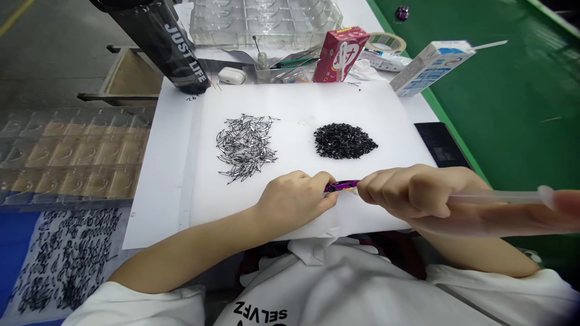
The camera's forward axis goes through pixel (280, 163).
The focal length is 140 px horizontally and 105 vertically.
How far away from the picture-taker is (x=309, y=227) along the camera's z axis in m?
0.210

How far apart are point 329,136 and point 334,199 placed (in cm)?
14.6

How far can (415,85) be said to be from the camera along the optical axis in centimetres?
29.8

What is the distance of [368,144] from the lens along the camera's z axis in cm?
25.7

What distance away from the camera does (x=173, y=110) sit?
29.6 centimetres

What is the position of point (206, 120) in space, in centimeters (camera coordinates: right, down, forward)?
(-14.0, -10.9, 27.1)

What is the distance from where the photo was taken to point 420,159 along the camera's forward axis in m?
0.254

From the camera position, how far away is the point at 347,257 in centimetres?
26.6

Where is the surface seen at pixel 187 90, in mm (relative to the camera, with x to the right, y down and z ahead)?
(-202, -212, 313)

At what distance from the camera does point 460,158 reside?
0.265 meters

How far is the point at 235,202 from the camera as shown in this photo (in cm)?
21.7

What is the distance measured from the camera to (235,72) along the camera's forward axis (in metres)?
0.317

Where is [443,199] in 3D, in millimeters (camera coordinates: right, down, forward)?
(97, 29, 85)

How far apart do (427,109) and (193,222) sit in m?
0.548

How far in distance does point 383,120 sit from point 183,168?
0.398m

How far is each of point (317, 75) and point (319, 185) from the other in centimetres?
34.0
